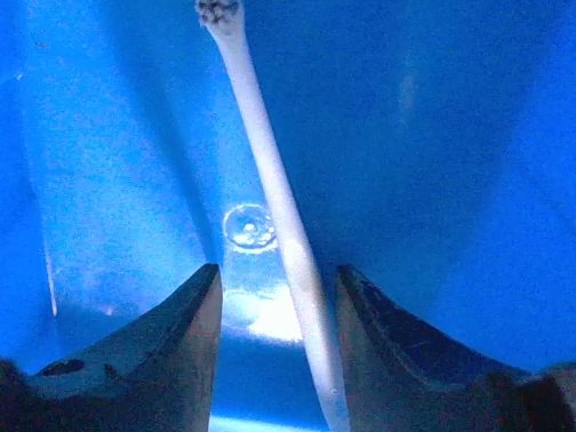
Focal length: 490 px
How far from the camera would you say pixel (342, 14) is (cm)?
about 11.4 centimetres
For this image, determine the depth of pixel (143, 126). Answer in cm.
about 13.1 centimetres
how far is it pixel (434, 69) to pixel (143, 126)
Answer in cm.
about 7.6 centimetres
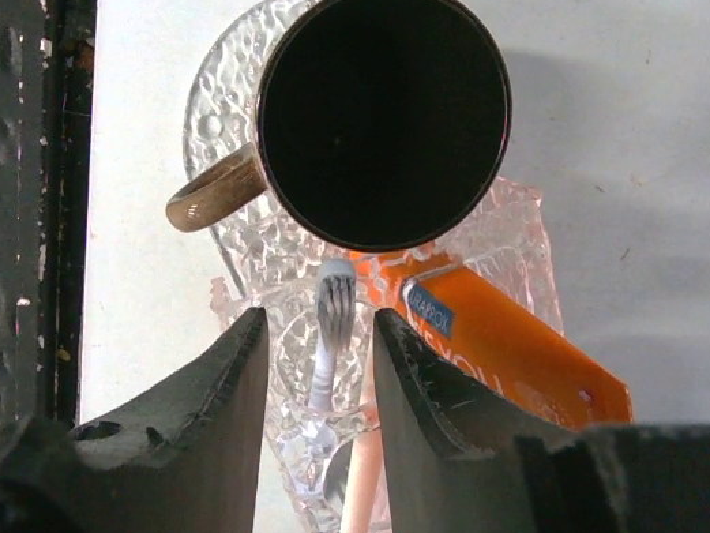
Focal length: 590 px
How far from the camera would you say pixel (528, 323) is (cm)?
about 13.6 centimetres
For this image, determine the depth of pixel (450, 213). Answer in cm.
about 16.1 centimetres
how far is it pixel (544, 186) to pixel (89, 341)
Answer in cm.
about 20.7 centimetres
